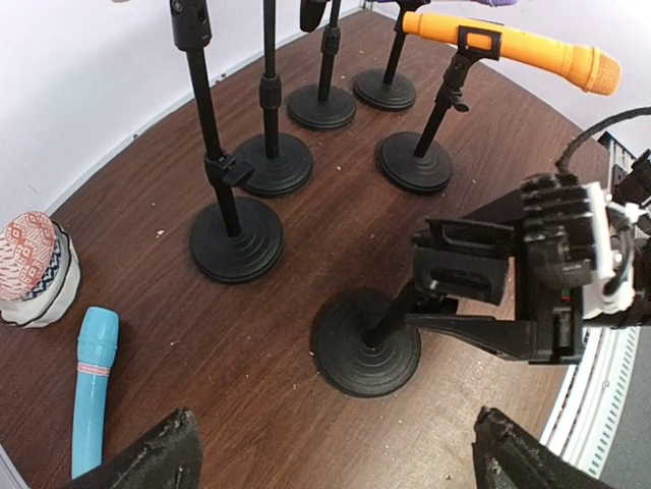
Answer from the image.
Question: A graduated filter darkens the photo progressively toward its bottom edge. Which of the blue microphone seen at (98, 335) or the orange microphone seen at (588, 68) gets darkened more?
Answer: the blue microphone

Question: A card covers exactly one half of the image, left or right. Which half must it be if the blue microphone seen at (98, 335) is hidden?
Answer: left

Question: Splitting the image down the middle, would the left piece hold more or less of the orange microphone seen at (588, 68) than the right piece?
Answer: less

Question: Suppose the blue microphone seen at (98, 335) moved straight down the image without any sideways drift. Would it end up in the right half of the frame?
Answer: no

